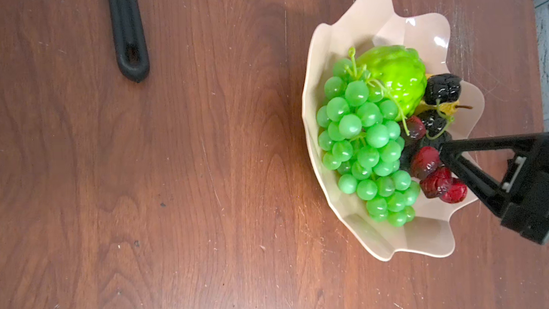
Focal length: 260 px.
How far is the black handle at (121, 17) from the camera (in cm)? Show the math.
True size: about 2.1 cm
Endpoints: (111, 19), (140, 15)
Size in pixels = sqrt((140 - 111)^2 + (19 - 15)^2) = 29 px
Depth = focal length * true size / size in pixels = 260 * 2.1 / 29 = 18.8 cm
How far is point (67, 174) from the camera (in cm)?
18.7
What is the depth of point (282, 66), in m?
0.269
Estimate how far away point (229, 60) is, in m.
0.244
